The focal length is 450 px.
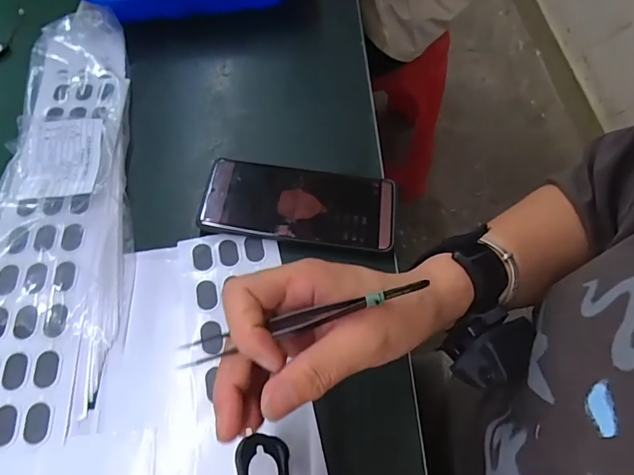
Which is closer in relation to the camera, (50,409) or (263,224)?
(50,409)

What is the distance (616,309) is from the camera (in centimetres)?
24.1

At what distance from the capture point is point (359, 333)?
0.223m

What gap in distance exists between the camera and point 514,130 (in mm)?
1396

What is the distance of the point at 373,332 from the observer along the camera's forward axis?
0.225m

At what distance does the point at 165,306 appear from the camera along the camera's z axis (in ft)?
1.110

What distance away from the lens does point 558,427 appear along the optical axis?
246 millimetres

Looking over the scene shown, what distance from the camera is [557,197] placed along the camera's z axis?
359 millimetres

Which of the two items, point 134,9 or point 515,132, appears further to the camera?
point 515,132

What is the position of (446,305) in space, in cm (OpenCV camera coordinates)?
(7.4, 3.9, 26.2)

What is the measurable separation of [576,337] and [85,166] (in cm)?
37.3

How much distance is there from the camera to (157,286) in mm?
347

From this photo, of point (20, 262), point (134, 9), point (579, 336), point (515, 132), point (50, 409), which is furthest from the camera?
point (515, 132)

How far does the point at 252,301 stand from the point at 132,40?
418mm

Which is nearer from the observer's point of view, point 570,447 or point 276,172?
point 570,447

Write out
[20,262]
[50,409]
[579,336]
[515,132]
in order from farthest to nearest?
[515,132] → [20,262] → [50,409] → [579,336]

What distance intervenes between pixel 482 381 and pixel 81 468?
256 mm

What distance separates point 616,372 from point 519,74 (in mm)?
1583

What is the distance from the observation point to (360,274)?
0.803 feet

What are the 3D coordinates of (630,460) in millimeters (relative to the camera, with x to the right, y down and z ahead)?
(136, 97, 203)

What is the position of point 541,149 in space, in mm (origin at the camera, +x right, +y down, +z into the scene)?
(664, -262, 1371)

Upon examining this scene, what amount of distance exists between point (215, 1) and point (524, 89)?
4.340ft

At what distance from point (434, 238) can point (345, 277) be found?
40.86 inches
